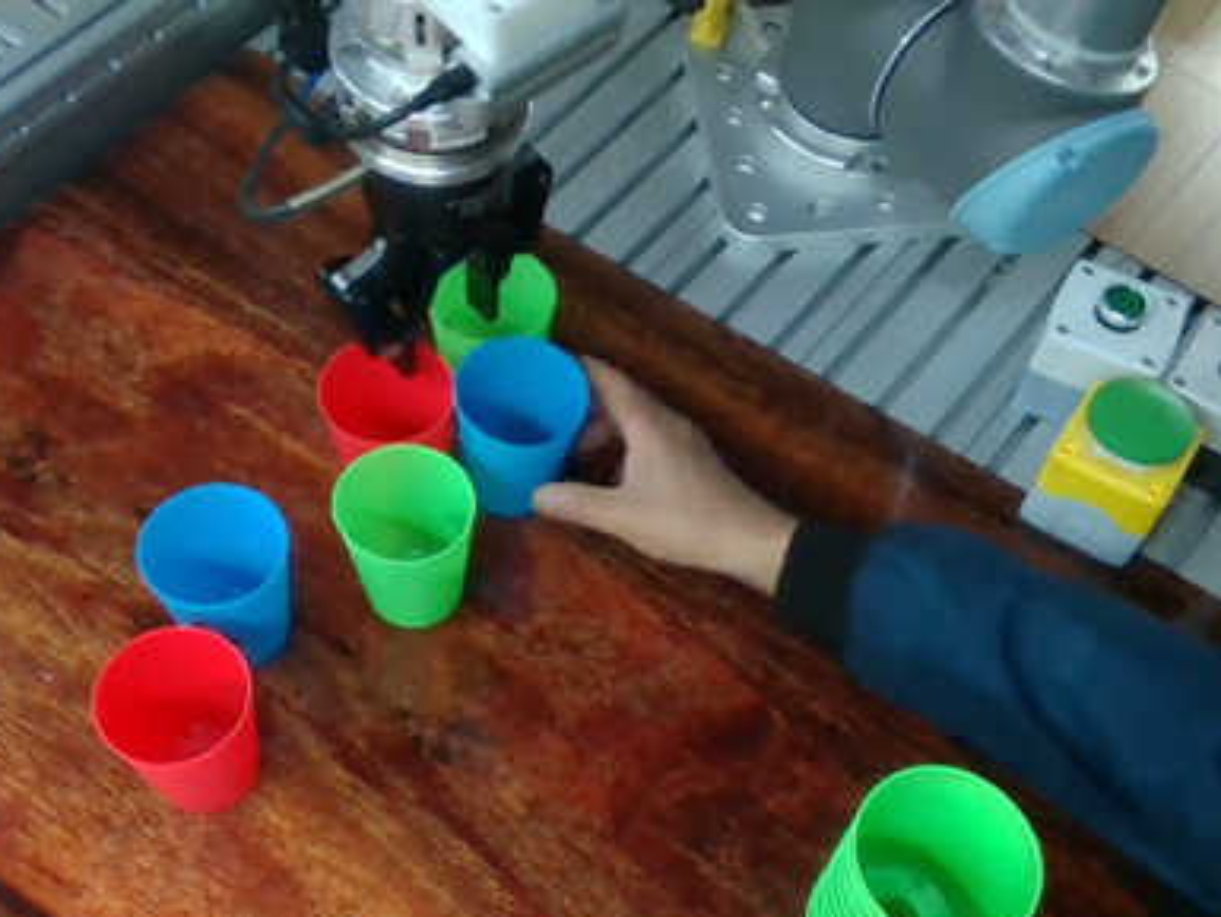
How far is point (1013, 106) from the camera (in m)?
0.84
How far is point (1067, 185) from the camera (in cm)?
85.8
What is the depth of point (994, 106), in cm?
84.6
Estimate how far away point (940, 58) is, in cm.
88.1
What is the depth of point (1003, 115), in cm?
84.6
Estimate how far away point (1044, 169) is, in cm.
84.0
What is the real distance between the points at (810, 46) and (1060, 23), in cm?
19.4
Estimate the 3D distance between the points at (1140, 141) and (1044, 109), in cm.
6.9
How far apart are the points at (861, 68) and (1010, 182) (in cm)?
13.5
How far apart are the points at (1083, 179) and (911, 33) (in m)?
0.14
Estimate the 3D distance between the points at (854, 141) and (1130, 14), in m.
0.23
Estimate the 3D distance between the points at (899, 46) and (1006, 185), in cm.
11.8
